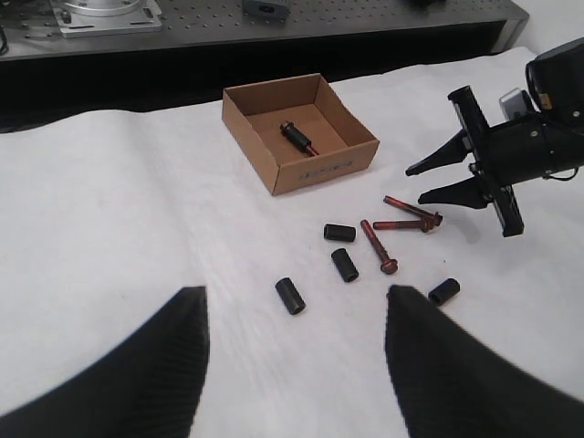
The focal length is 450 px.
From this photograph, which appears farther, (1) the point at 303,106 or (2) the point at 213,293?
(1) the point at 303,106

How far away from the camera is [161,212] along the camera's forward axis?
475 millimetres

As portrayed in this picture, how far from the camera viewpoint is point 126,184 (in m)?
0.485

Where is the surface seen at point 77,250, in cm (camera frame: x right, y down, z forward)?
(-20.3, 4.8, 42.8)

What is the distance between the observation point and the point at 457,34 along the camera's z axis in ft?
2.690

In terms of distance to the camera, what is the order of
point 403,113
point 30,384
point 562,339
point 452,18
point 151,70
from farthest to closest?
point 452,18
point 403,113
point 151,70
point 562,339
point 30,384

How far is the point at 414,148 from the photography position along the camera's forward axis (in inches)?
25.00

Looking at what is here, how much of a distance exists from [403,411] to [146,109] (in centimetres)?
59.4

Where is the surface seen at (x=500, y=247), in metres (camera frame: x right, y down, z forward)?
(0.249, 0.058, 0.545)

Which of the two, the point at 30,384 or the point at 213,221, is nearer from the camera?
the point at 30,384

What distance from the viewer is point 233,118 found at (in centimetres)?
56.0

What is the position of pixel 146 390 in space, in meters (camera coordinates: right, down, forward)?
(-0.024, 0.031, 0.074)

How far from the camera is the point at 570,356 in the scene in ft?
1.534

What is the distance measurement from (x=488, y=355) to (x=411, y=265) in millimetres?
432

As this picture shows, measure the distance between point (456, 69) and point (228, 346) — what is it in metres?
0.632

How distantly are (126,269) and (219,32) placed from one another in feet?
1.176

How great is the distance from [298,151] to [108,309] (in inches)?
11.63

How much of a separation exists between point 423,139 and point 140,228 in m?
0.412

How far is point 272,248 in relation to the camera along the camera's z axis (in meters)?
0.480

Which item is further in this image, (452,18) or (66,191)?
(452,18)

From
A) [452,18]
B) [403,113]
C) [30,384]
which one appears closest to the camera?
[30,384]

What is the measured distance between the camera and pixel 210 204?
50.0 cm

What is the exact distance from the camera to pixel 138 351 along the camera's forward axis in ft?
0.274
